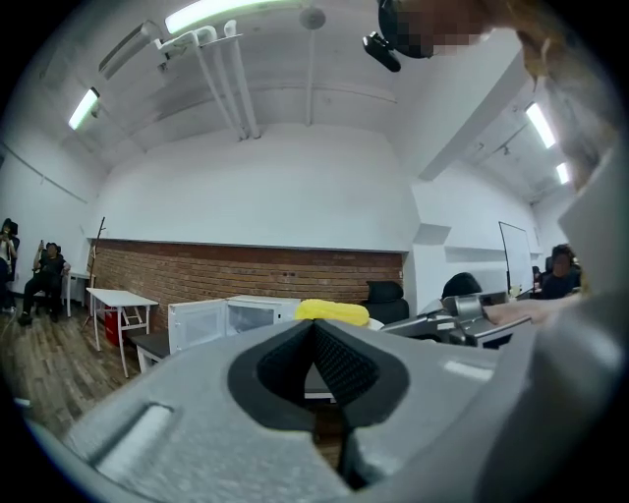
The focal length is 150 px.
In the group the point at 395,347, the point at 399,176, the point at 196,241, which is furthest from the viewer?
the point at 399,176

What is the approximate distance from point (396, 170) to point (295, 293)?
174.1 centimetres

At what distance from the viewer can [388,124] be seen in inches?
61.90

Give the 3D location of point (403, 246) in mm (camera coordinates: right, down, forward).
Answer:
(825, -35, 1273)

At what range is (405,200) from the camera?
1.301 m

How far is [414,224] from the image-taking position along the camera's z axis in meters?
1.192

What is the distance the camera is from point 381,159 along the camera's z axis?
4.967 ft

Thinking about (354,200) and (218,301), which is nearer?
(218,301)

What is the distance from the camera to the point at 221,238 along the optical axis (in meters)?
1.215

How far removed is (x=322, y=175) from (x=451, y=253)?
1.574 metres

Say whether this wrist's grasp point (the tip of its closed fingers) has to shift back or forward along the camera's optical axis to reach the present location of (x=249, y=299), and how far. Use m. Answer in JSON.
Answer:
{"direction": "forward", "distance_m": 0.719}

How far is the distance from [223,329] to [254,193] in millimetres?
1183

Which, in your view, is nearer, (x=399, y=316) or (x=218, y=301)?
(x=218, y=301)

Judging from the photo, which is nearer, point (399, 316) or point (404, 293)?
point (399, 316)

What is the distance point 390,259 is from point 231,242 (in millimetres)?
1515

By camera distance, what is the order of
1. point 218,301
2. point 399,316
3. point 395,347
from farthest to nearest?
point 399,316
point 218,301
point 395,347

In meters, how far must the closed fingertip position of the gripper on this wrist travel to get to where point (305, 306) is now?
0.141

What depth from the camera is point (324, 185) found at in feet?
4.510

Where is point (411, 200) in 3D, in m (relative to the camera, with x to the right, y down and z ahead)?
(0.895, -0.458, 1.210)

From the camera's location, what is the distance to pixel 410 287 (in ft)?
4.018

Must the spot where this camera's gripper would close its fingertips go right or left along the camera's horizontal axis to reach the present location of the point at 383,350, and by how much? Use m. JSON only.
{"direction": "right", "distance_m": 0.026}

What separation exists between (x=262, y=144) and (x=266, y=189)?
0.681 metres

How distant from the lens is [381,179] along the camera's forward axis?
4.708 ft

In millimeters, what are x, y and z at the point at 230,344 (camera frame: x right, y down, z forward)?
(-46, 51, 66)

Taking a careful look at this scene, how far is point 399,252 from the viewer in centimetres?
133.1

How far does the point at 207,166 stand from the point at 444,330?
219.0cm

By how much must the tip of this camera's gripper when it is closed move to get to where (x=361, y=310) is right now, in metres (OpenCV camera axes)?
(0.076, 0.059, 0.144)
